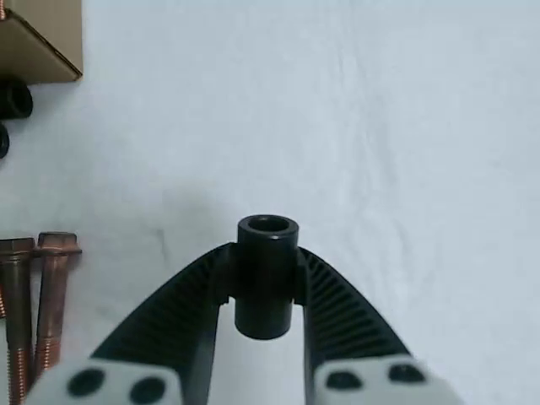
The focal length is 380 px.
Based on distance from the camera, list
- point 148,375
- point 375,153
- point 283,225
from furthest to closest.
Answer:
point 375,153
point 283,225
point 148,375

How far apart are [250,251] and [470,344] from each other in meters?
0.12

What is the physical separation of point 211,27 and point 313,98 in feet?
0.21

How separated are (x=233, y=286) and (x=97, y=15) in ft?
0.54

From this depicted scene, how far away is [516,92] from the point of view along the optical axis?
0.19 m

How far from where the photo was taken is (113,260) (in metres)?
0.18

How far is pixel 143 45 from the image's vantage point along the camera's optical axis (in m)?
0.20

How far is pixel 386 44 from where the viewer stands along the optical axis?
195 millimetres

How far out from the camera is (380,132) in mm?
187

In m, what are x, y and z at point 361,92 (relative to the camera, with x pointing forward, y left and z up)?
(0.190, -0.042, 0.055)

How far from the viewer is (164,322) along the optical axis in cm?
9.4

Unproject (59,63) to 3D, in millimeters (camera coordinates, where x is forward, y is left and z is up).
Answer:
(173, 99, 63)

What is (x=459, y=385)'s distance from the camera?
172 mm

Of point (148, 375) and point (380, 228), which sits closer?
point (148, 375)

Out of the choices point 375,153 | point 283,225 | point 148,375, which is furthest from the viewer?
point 375,153

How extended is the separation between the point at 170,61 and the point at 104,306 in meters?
0.12

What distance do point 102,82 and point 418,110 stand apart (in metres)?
0.16

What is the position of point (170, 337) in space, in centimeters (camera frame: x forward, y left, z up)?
(8.9, 2.5, -3.2)

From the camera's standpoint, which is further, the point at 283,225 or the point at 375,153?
the point at 375,153

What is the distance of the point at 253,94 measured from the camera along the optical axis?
0.625 ft

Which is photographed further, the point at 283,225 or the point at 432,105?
the point at 432,105

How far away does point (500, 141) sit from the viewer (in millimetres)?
189

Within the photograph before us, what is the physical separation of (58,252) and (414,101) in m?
0.18
